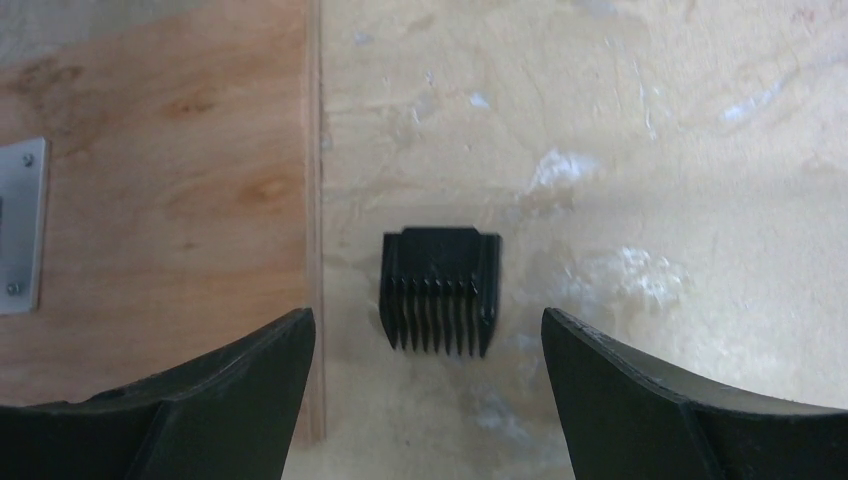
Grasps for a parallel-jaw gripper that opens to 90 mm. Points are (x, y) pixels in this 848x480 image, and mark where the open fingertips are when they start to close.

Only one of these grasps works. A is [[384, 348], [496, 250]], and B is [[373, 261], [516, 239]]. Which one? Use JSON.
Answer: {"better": "B", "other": "slips"}

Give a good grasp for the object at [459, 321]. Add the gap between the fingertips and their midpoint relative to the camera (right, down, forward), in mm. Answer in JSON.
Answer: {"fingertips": [[350, 281], [542, 261]], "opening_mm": 82, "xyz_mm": [3, 11, 179]}

